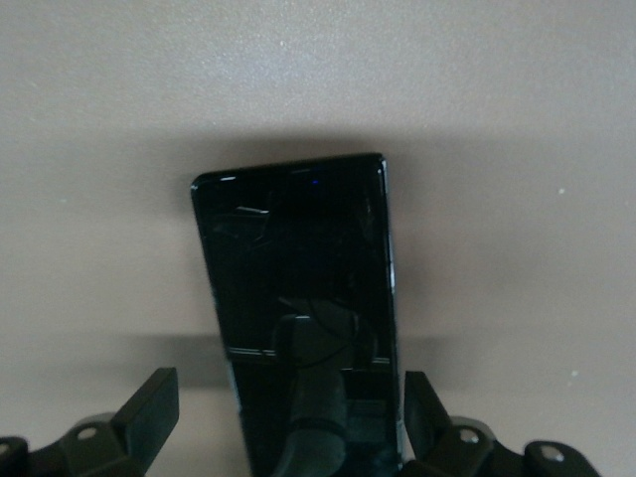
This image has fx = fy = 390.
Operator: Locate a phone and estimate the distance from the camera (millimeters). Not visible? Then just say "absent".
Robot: (299, 309), 145 millimeters
